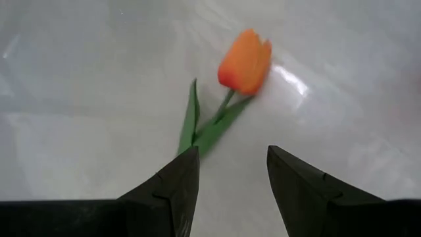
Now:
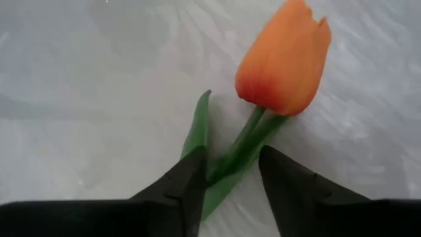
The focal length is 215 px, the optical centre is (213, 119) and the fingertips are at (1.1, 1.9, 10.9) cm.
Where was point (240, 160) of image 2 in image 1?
[221, 118]
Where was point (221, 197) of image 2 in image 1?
[208, 145]
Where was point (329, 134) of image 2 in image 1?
[276, 106]
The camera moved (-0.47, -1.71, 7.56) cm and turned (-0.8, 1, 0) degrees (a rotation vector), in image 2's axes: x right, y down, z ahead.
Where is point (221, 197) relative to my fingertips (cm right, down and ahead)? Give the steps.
Match in image 1: (208, 145)
Lens distortion: small
Without the rotation = (208, 145) rotated by (0.8, -1, 0) degrees = (204, 142)
Parallax in y = 142 - 197 = -55 px
Pixels from centre = 142 - 119 = 23 px
Depth = (focal length * move down - pixels from centre * move ahead) / parallax = (215 * (-1.71) - 23 * 7.56) / (-55) = (-367.65 - 173.88) / (-55) = -541.53 / (-55) = 9.8 cm
Right of the camera = (x - centre x) * depth / focal length = (221 - 213) * 9.8 / 215 = 0.4 cm
Down from the camera = (y - centre y) * depth / focal length = (197 - 119) * 9.8 / 215 = 3.6 cm
From the fingertips = (right, down, depth) - fingertips = (0.4, 3.6, 9.8) - (1.1, 1.9, 10.9) = (-0.7, 1.7, -1.1) cm
Between the fingers? maybe
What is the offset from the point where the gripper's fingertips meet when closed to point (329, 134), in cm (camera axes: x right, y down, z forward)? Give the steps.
Match in image 1: (276, 106)
Lens distortion: small
Without the rotation = (276, 106) rotated by (0.8, -1, 0) degrees = (272, 103)
Parallax in x = 272 - 329 = -57 px
Pixels from centre = 272 - 213 = 59 px
Depth = (focal length * move right - pixels from centre * move ahead) / parallax = (215 * (-0.47) - 59 * 7.56) / (-57) = (-101.05 - 446.04) / (-57) = -547.09 / (-57) = 9.6 cm
Right of the camera = (x - centre x) * depth / focal length = (329 - 213) * 9.6 / 215 = 5.2 cm
Down from the camera = (y - centre y) * depth / focal length = (134 - 119) * 9.6 / 215 = 0.7 cm
From the fingertips = (right, down, depth) - fingertips = (5.2, 0.7, 9.6) - (1.1, 1.9, 10.9) = (4.1, -1.2, -1.3) cm
Between the fingers? maybe
